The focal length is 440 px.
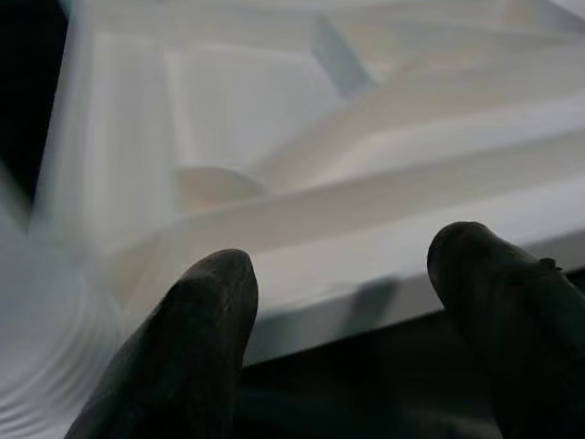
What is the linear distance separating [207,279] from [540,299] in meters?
0.06

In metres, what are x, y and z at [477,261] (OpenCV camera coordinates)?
(0.035, 0.008, 0.082)

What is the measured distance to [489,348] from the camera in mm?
73

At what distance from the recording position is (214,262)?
9.1 cm

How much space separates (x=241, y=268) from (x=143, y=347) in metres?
0.03

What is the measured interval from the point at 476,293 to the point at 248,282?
0.149ft

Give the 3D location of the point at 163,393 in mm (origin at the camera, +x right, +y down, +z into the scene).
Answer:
(-17, 23, 59)

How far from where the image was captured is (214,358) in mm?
68

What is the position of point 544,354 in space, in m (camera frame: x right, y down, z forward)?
(0.036, 0.019, 0.062)

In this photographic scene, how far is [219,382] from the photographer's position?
0.07m

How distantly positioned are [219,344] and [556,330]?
0.166ft

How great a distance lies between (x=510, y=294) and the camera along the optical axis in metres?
0.07

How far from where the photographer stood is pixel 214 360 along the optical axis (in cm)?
6.8

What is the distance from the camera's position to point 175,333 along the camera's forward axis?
0.214ft

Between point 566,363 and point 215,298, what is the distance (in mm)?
54

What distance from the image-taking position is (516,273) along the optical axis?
0.240ft

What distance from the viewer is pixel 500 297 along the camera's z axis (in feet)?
0.24
